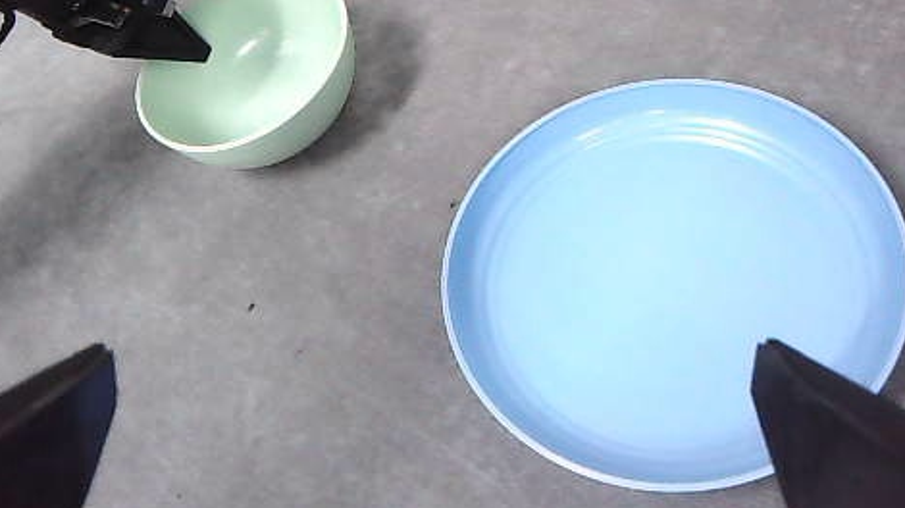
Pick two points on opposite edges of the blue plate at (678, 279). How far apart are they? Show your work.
True size ≈ 20.1 cm
Opposite edges: (495, 417), (852, 145)
Apparent size = √((852 − 495)² + (417 − 145)²) = 449 px
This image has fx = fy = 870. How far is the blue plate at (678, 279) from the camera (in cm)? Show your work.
Depth = focal length × true size ÷ apparent size = 870 × 20.1 ÷ 449 = 38.9 cm
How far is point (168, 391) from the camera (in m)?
0.460
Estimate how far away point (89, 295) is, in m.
0.515
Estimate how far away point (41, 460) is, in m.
0.103
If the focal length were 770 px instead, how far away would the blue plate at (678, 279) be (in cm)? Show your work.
Depth = focal length × true size ÷ apparent size = 770 × 20.1 ÷ 449 = 34.5 cm
